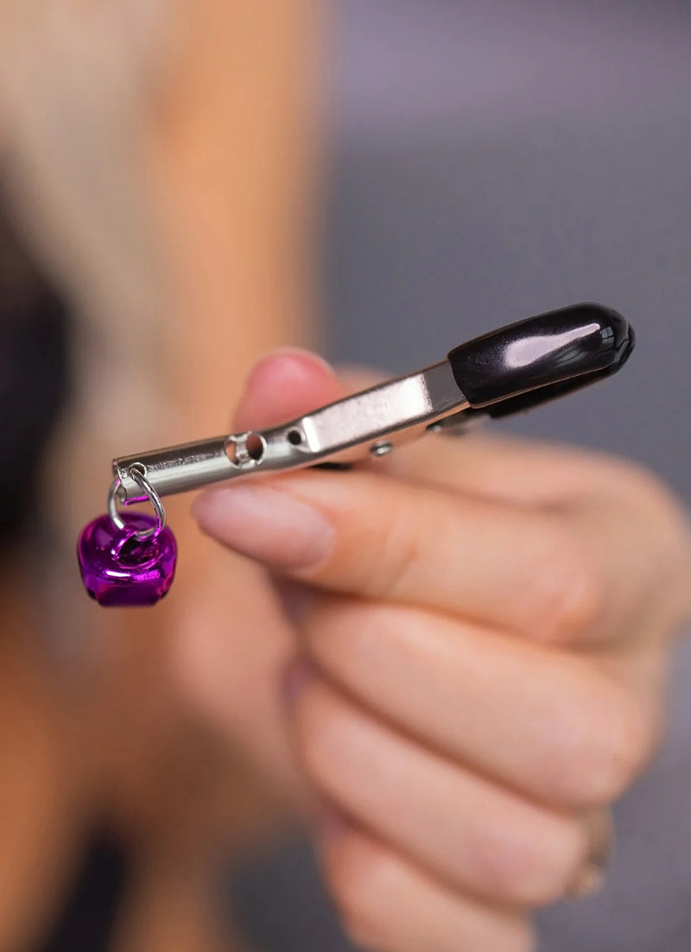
Q1. How far does the metal clip seen at [405, 403] lie from the point of view of this shot? [cm] Digits only.
A1. 15.9

Q2. Any idea how wide the shiny purple bell seen at [127, 560] is? [cm] Digits only.
A2. 1.2

Q3. Check the length of the metal clip seen at [405, 403]. [cm] Digits only.
A3. 6.4

